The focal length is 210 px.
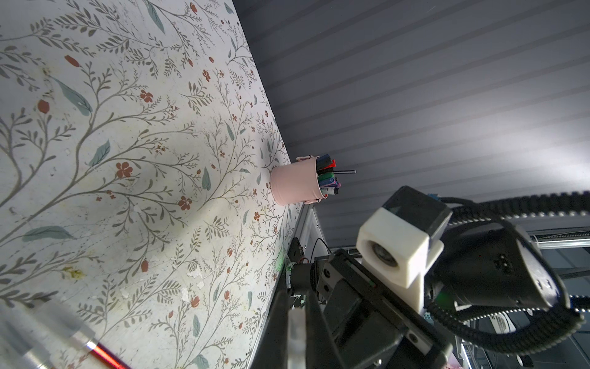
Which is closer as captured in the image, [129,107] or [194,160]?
[129,107]

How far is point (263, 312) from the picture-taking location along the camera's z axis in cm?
38.2

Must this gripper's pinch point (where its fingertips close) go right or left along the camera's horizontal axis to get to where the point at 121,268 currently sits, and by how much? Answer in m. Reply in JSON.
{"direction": "left", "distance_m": 0.161}

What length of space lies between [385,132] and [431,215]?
518mm

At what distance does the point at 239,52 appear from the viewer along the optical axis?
17.96 inches

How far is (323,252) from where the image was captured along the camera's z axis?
0.777 metres

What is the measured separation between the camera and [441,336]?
0.140 metres

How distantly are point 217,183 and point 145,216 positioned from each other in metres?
0.120

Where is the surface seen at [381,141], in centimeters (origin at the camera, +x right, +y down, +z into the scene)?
(25.0, -11.5, 59.1)

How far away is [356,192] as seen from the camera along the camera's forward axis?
0.689 meters

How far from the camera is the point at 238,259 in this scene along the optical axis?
1.121 feet

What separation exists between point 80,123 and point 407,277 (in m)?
0.277

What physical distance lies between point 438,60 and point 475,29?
0.248 ft

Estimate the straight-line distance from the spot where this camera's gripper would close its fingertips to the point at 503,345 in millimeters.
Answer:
132

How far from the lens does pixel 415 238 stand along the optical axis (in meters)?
0.108

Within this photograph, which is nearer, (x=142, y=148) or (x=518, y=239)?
(x=518, y=239)

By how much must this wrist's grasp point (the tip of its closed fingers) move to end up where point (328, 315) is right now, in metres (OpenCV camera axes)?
(0.025, 0.038, 0.054)

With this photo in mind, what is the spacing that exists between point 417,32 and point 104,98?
58.0 centimetres

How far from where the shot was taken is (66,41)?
0.600ft

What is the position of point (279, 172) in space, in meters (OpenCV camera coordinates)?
(-0.035, -0.026, 0.487)

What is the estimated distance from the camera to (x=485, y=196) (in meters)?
0.597

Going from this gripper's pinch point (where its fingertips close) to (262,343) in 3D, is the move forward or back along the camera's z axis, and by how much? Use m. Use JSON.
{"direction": "back", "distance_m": 0.029}

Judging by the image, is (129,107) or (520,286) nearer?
(520,286)

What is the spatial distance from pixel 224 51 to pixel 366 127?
0.394 m

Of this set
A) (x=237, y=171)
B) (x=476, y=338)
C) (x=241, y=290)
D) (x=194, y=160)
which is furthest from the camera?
(x=237, y=171)

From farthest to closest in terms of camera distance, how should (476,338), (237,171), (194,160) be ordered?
(237,171) → (194,160) → (476,338)

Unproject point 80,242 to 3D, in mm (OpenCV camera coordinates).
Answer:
(-175, 44, 170)
